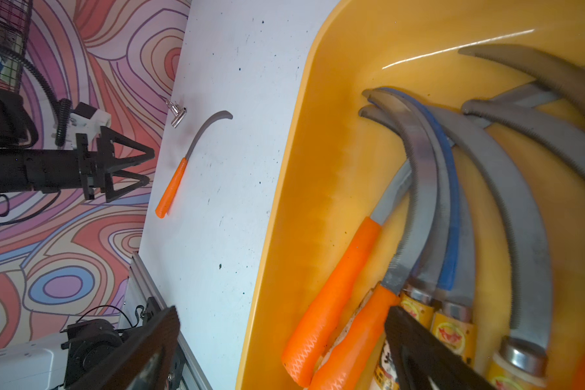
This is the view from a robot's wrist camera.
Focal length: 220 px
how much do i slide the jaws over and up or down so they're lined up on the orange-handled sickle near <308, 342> Slide 20 mm to the right and 102 mm down.
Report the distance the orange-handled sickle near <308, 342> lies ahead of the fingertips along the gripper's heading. I'd say 53 mm.
